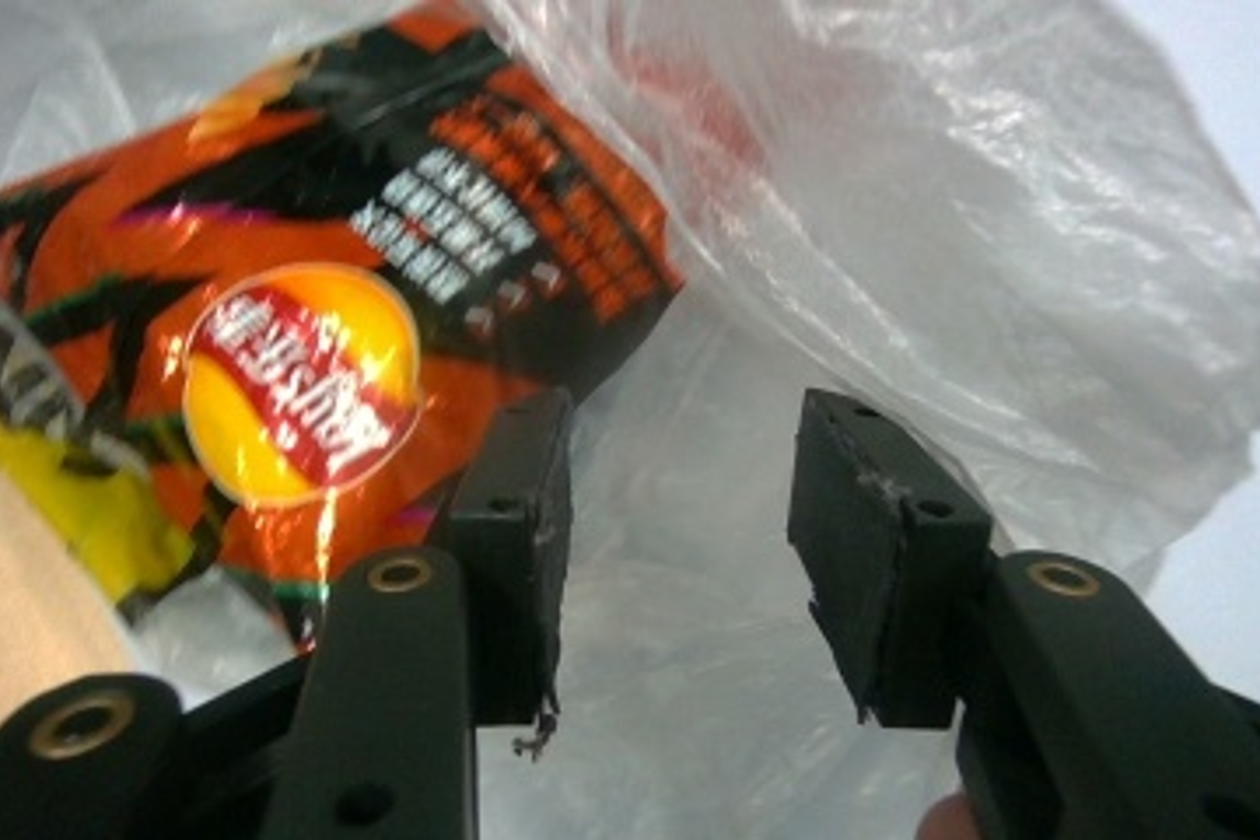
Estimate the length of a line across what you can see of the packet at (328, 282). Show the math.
Actual span ≈ 11.6 cm
Edges: (114, 440), (563, 111)
Apparent span = √((563 - 114)² + (440 - 111)²) = 557 px
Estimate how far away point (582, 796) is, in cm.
17.5
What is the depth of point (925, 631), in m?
0.075
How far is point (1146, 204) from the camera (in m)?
0.239
